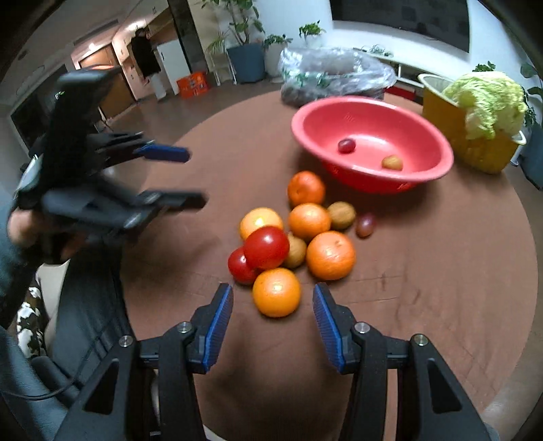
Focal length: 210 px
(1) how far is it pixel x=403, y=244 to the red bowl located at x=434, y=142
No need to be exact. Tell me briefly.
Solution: Roughly 6 inches.
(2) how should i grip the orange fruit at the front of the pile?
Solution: gently around its sides, without squeezing
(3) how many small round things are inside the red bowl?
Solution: just two
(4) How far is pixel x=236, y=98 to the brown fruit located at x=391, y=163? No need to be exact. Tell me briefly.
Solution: Roughly 84 inches.
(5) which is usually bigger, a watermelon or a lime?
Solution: a watermelon is usually much bigger than a lime.
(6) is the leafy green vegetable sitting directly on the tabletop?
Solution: no, it's in a yellow container.
